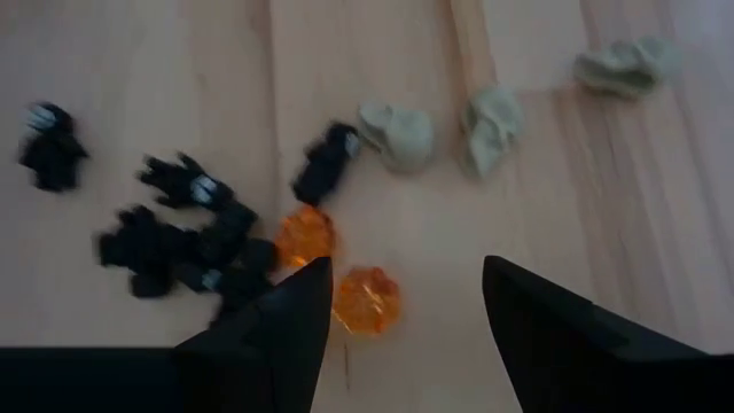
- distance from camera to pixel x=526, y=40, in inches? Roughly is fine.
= 6
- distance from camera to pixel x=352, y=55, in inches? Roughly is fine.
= 6
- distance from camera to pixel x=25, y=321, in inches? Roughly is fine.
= 5
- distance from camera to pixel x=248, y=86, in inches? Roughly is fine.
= 6
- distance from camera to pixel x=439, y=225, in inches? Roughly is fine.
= 6
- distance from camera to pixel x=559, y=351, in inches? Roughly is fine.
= 3
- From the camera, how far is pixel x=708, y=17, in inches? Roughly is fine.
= 6
